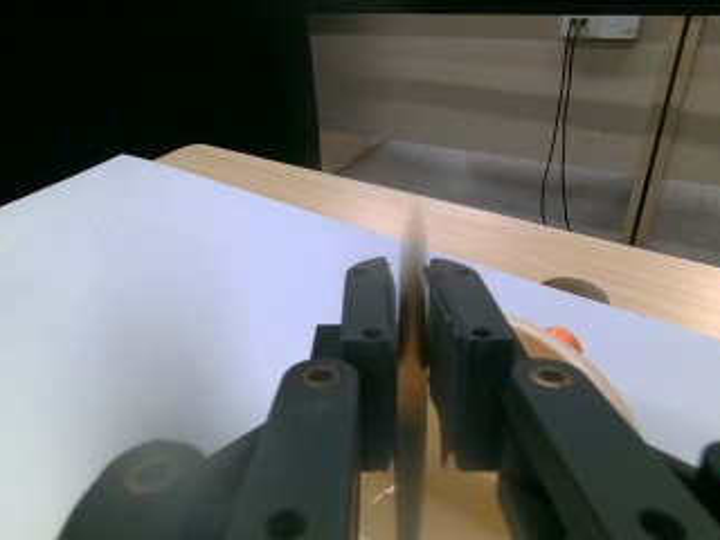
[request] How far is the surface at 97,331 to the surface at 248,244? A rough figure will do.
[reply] Around 13 cm
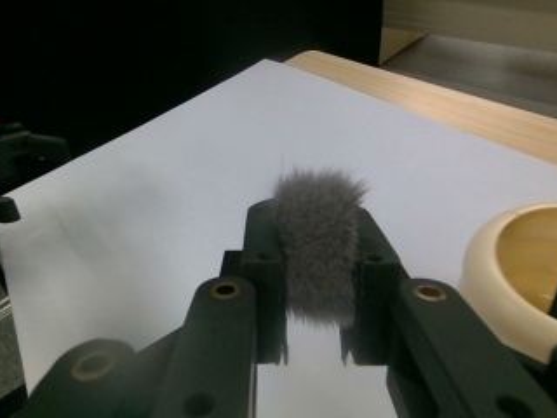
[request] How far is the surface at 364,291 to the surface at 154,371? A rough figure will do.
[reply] Around 4 cm
